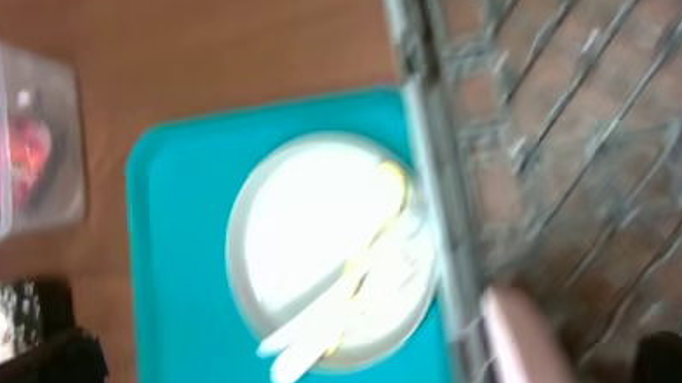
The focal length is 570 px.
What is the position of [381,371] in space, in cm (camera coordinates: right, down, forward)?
(3.4, 14.4, 46.2)

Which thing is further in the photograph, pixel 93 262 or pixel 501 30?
pixel 93 262

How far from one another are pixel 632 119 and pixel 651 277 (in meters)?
0.11

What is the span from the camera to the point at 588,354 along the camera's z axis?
0.40 meters

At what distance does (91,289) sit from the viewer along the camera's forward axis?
1.931 ft

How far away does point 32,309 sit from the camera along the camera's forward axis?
61.7cm

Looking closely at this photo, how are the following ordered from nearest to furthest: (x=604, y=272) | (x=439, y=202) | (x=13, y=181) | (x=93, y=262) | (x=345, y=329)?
(x=439, y=202) → (x=604, y=272) → (x=345, y=329) → (x=13, y=181) → (x=93, y=262)

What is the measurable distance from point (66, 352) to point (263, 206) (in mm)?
405

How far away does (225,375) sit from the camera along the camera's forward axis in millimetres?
522

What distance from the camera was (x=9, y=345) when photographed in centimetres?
63.1

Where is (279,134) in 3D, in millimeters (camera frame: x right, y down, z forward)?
(-53, -50, 493)

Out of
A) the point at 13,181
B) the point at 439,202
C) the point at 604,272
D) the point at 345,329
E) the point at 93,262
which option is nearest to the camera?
the point at 439,202

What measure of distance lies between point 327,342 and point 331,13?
0.27 m

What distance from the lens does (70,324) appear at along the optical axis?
0.60m

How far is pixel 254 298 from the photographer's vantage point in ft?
1.62

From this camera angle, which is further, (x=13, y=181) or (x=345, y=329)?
(x=13, y=181)

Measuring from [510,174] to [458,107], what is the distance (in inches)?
2.53

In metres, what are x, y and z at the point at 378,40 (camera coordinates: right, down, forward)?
(0.031, -0.125, 0.459)

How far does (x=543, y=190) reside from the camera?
1.324 ft

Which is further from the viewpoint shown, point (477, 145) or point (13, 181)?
point (13, 181)

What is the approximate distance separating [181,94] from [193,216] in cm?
11.6

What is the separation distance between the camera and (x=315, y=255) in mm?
478

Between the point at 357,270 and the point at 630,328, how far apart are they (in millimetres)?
199
